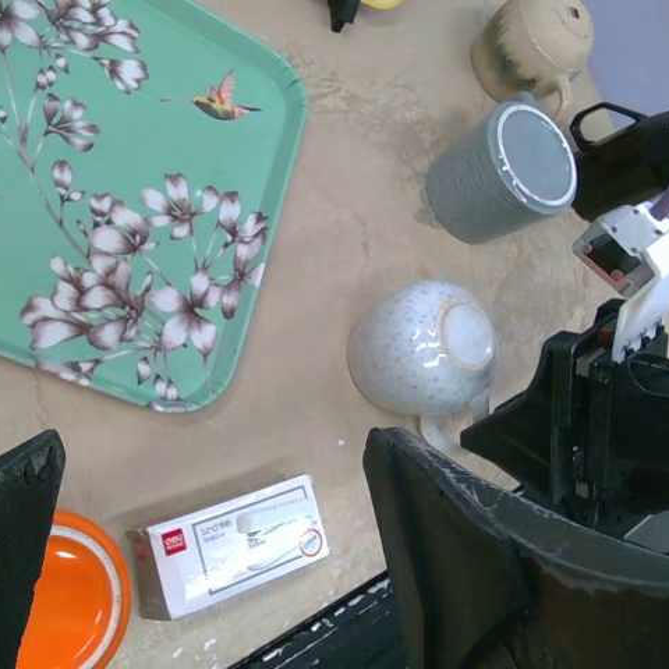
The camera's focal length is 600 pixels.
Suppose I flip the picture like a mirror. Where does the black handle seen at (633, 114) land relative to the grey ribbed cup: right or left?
left

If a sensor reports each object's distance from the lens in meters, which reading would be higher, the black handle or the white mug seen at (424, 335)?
the black handle

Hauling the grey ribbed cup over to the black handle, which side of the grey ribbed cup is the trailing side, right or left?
left

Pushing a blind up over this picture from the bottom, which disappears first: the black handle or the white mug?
the white mug

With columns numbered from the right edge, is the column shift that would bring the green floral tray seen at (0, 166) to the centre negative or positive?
negative

